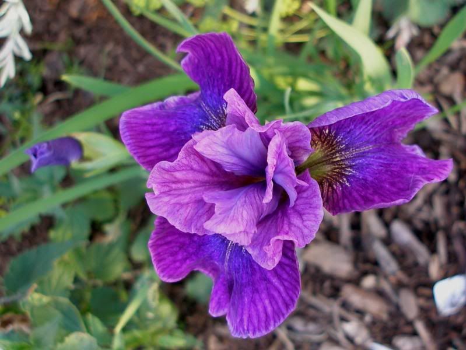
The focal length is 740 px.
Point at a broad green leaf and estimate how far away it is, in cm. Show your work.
Position in the image: (361, 48)
Opposite edges: (311, 3), (391, 82)
Size in pixels = sqrt((391 - 311)^2 + (82 - 3)^2) = 112 px
Actual size ≈ 4.4 cm
Depth = focal length * actual size / size in pixels = 740 * 4.4 / 112 = 29.1 cm
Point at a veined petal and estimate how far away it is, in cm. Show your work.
Position in the image: (371, 153)
Opposite edges: (318, 181), (435, 111)
Size in pixels = sqrt((435 - 318)^2 + (181 - 111)^2) = 136 px
Actual size ≈ 4.6 cm
Depth = focal length * actual size / size in pixels = 740 * 4.6 / 136 = 25.0 cm
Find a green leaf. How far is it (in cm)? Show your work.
Position in the image: (34, 265)
Opposite edges: (4, 286), (75, 241)
Size in pixels = sqrt((75 - 4)^2 + (286 - 241)^2) = 84 px
Actual size ≈ 4.0 cm
Depth = focal length * actual size / size in pixels = 740 * 4.0 / 84 = 35.2 cm
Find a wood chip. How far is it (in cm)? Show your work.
Position in the image: (330, 259)
Opposite edges: (306, 248), (357, 272)
Size in pixels = sqrt((357 - 306)^2 + (272 - 248)^2) = 56 px
Actual size ≈ 3.0 cm
Depth = focal length * actual size / size in pixels = 740 * 3.0 / 56 = 39.6 cm
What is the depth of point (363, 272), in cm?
38.7
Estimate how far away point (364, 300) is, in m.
0.381
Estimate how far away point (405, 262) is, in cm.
38.0
